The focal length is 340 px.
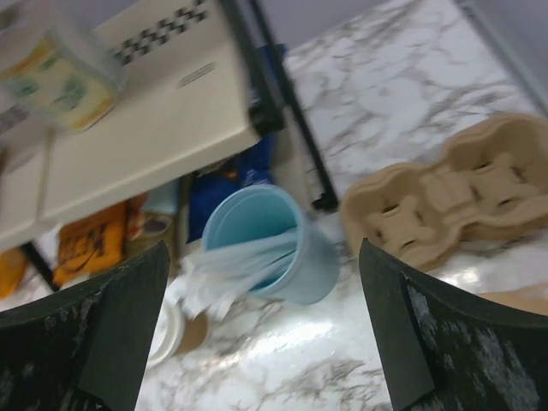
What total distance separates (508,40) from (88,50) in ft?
1.72

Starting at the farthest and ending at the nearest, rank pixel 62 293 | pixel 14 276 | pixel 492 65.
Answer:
pixel 14 276
pixel 492 65
pixel 62 293

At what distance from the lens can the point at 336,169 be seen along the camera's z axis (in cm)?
48.0

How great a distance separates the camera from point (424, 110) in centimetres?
45.8

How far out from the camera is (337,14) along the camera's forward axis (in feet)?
1.80

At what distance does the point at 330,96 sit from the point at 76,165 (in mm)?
367

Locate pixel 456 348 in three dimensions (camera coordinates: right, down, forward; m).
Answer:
(0.038, 0.029, 0.070)

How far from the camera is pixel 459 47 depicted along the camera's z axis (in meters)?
0.47

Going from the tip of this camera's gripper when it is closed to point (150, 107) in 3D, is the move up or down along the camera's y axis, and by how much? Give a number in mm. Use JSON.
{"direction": "up", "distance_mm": 115}

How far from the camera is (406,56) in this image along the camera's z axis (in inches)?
19.50

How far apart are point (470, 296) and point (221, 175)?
393 millimetres

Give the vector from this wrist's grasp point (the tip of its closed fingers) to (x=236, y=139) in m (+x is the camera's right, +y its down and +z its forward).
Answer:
(-0.026, -0.074, 0.122)

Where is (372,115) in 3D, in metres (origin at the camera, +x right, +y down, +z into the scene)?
(0.140, -0.133, 0.486)

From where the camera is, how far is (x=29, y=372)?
0.07 metres

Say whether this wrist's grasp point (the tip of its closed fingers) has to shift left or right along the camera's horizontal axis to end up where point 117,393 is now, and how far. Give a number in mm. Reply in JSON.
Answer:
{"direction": "left", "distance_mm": 42}

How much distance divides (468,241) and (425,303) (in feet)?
1.15

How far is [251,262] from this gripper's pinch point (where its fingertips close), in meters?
0.22

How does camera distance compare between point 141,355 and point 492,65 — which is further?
point 492,65

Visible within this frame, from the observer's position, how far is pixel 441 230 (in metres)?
0.34

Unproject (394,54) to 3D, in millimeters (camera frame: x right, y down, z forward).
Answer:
(179, -232, 505)

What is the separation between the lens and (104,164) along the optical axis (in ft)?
1.04

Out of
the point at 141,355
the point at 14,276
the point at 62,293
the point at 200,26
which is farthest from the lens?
the point at 14,276

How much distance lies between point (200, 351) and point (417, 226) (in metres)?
0.33

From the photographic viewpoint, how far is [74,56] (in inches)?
11.75

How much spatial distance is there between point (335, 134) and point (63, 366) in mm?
467

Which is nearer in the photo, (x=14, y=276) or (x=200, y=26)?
(x=200, y=26)
